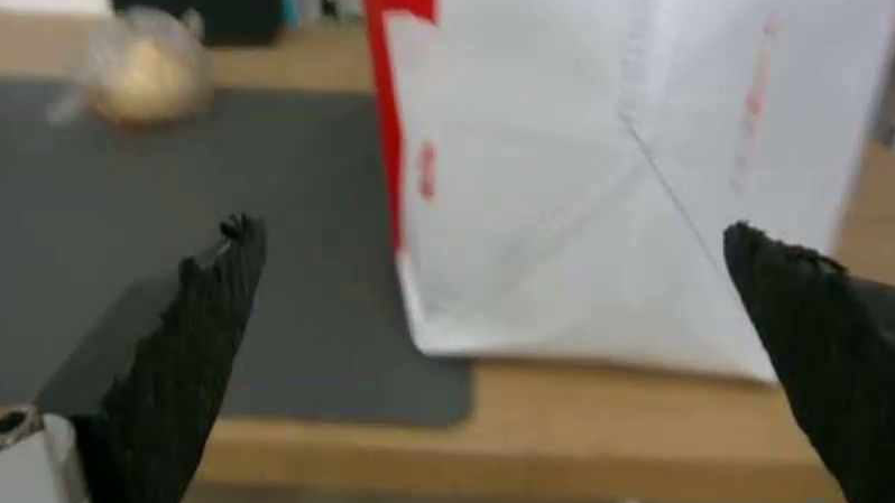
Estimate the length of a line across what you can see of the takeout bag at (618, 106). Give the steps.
True size ≈ 23.3 cm
Edge pixels: (380, 106), (872, 106)
Size in pixels = 872 - 380 = 492 px
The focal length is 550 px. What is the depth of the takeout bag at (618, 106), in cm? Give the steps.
Depth = focal length * true size / size in pixels = 550 * 23.3 / 492 = 26.0 cm
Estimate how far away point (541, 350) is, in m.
0.293
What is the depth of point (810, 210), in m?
0.263
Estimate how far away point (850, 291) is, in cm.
9.0
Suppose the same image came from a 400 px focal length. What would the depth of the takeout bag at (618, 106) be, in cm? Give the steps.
Depth = focal length * true size / size in pixels = 400 * 23.3 / 492 = 18.9 cm
